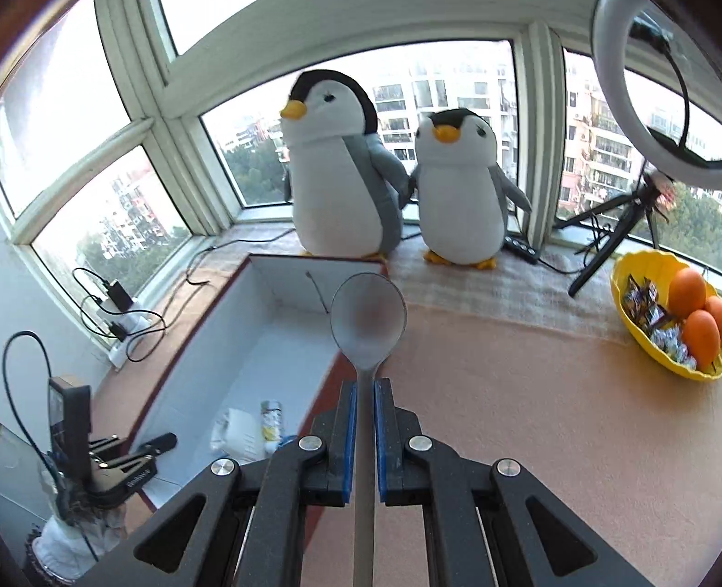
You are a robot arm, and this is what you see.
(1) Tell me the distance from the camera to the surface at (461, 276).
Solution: 37.5 centimeters
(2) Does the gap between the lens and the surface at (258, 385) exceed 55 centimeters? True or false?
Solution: False
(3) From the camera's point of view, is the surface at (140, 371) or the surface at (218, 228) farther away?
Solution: The surface at (218, 228)
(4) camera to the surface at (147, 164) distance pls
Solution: 49.4 centimeters
